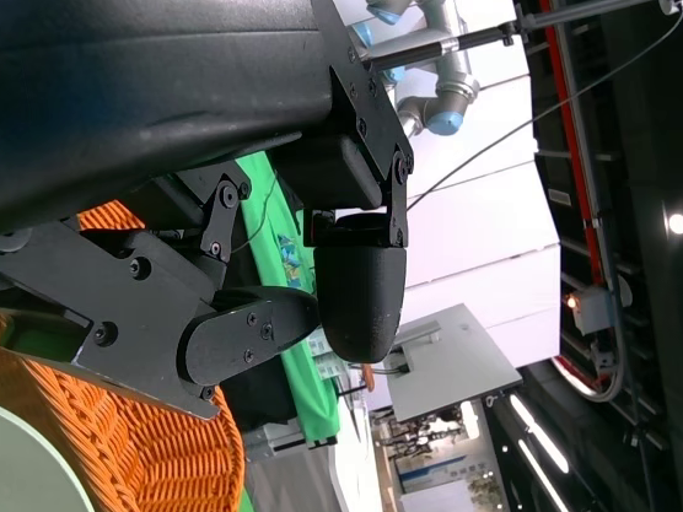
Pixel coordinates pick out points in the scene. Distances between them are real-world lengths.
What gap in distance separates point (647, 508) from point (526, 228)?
11.005 feet

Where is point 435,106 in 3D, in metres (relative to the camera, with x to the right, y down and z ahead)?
(0.317, -0.507, 1.617)

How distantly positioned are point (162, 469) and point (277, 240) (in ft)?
1.958

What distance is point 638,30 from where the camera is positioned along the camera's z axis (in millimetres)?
2728

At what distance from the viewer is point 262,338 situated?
0.427 ft

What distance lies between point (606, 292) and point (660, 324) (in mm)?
686

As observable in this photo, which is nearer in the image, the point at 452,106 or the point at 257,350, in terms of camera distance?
the point at 257,350

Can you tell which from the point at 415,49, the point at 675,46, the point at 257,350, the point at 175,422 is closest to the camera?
the point at 257,350

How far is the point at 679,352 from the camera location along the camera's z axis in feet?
10.481

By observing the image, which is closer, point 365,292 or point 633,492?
point 365,292

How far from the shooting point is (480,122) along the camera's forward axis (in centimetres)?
193.3

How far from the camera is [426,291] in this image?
214.2cm

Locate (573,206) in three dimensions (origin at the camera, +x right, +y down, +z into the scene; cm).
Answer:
(207.8, -44.2, 428.9)

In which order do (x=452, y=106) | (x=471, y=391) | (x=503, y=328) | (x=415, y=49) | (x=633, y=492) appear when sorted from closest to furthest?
(x=415, y=49) → (x=471, y=391) → (x=452, y=106) → (x=503, y=328) → (x=633, y=492)

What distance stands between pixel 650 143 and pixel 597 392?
8.380ft

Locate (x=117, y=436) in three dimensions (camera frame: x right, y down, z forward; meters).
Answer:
(-0.178, 0.143, 0.380)

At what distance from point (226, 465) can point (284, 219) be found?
2.245 feet

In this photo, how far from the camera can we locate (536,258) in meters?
2.148

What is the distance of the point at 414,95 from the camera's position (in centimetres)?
169.7

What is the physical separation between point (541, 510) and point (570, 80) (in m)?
3.782

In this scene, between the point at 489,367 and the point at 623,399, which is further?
the point at 623,399

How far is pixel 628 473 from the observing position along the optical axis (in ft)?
13.585

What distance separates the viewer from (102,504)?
0.759ft
